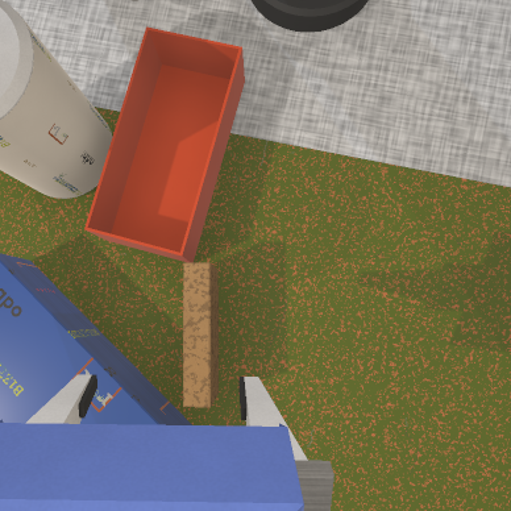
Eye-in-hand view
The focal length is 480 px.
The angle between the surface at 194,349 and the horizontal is 0 deg.
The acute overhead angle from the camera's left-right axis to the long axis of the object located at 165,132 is 75 deg.
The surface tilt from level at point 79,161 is 90 deg.
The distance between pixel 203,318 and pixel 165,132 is 14 centimetres.
